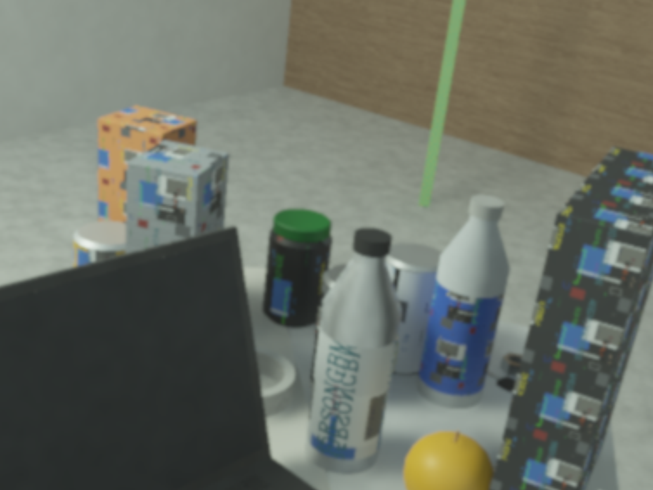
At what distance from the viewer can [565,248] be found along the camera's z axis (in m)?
0.619

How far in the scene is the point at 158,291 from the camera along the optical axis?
68.6cm

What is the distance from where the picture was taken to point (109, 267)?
657mm

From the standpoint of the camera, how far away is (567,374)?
2.119ft

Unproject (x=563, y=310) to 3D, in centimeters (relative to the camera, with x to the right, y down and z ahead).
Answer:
(16.1, 4.5, 63.3)

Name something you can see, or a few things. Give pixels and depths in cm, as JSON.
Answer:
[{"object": "jar", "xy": [297, 267], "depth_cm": 97.4}, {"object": "bottle", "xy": [354, 359], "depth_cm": 73.5}]

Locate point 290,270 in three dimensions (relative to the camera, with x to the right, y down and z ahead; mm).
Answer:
(-38, 28, 976)

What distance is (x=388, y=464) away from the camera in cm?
80.0

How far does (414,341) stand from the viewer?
0.926 m

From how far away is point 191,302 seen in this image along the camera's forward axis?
70.8cm

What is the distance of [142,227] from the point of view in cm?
82.7
